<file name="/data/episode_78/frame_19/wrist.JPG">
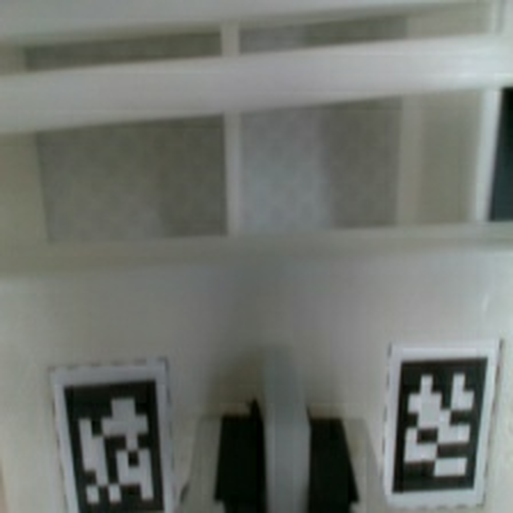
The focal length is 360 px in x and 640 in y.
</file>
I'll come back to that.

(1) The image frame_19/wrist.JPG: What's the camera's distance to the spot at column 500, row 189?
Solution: approx. 135 mm
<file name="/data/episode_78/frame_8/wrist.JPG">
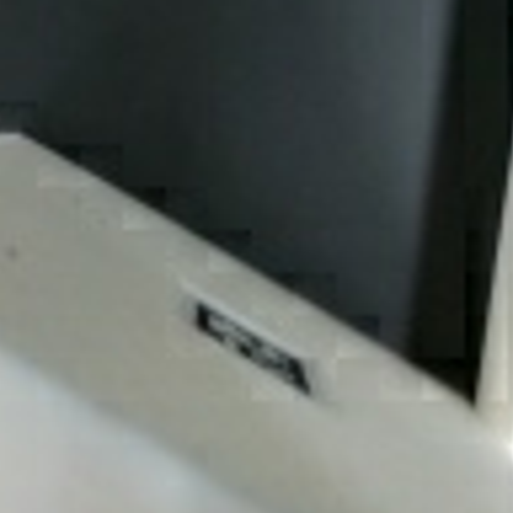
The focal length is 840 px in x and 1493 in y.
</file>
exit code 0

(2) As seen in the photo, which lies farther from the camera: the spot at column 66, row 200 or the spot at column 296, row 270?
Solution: the spot at column 296, row 270
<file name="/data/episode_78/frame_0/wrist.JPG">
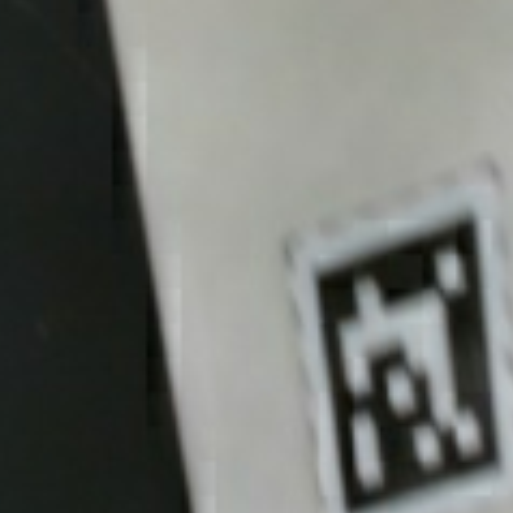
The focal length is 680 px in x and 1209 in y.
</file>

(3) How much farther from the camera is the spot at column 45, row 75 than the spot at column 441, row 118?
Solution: approx. 32 mm
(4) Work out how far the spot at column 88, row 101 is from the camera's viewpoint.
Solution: approx. 115 mm
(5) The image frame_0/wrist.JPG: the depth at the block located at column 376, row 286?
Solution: approx. 86 mm
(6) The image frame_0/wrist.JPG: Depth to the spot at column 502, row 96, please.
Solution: approx. 81 mm
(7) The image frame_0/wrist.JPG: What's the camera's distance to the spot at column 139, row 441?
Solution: approx. 122 mm
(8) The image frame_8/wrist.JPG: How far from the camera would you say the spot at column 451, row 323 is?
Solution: approx. 221 mm
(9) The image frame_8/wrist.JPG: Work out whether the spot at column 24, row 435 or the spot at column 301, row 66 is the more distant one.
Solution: the spot at column 301, row 66
